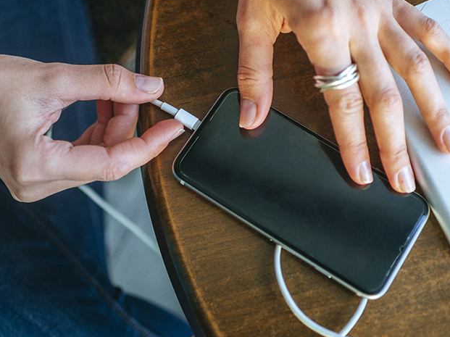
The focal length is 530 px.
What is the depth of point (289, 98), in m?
0.34
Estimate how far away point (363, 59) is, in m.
0.32
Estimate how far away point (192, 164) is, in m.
0.32
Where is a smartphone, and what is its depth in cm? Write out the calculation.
Position in the image: (302, 195)
Endpoints: (193, 133), (403, 257)
Apparent size = √((403 − 193)² + (257 − 133)²) = 244 px
True size ≈ 14.4 cm
Distance from the camera = focal length × true size / apparent size = 530 × 14.4 / 244 = 31.3 cm
